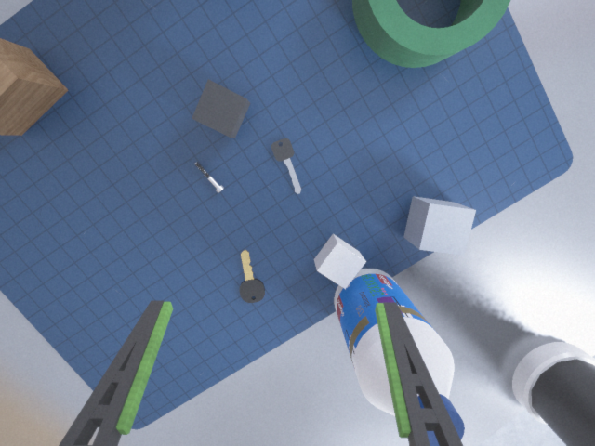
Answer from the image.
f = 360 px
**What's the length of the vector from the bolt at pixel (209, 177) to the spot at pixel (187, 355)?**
roughly 18.8 cm

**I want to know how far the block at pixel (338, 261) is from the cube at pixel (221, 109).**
roughly 16.4 cm

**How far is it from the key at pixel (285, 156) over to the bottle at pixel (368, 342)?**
roughly 17.5 cm

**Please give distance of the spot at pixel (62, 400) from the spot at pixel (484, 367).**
roughly 45.7 cm

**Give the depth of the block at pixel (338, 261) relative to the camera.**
roughly 32.1 cm

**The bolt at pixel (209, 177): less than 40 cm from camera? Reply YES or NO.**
YES

